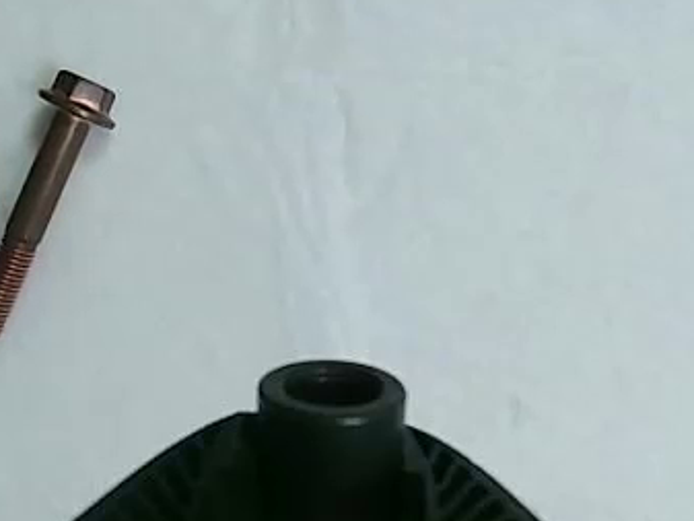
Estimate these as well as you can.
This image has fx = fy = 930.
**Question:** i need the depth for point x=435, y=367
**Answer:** Estimated at 0.257 metres.

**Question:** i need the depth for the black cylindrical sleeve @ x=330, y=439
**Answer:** Estimated at 0.121 metres.

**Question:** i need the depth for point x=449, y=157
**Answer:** Estimated at 0.257 metres.

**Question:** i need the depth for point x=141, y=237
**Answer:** Estimated at 0.251 metres.

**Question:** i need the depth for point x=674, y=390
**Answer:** Estimated at 0.262 metres.

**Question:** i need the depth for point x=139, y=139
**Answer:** Estimated at 0.250 metres.

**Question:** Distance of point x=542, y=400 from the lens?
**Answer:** I'd say 0.259 metres.

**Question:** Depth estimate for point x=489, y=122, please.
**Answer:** Roughly 0.258 metres from the viewpoint.

